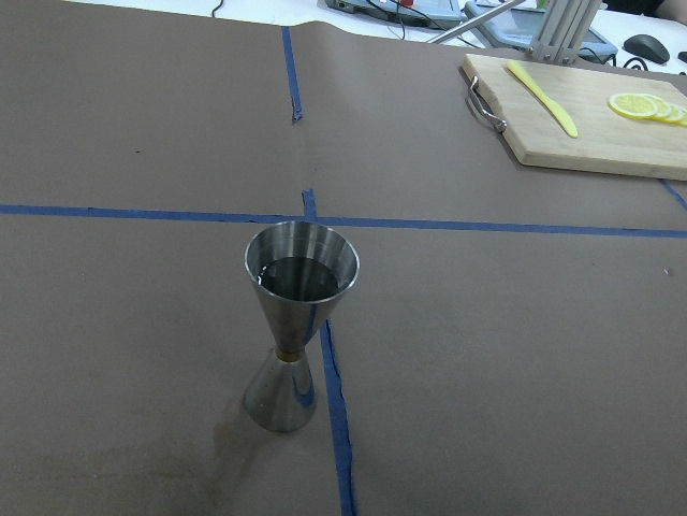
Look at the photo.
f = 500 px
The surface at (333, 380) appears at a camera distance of 0.31 m.
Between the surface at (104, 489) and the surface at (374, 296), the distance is 0.20 m.
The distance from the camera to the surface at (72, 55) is 0.53 m.
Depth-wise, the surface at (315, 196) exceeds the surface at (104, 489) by 0.19 m.
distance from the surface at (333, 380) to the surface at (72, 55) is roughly 0.46 m
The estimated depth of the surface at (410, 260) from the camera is 0.39 m.
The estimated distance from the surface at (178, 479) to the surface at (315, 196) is 0.25 m.
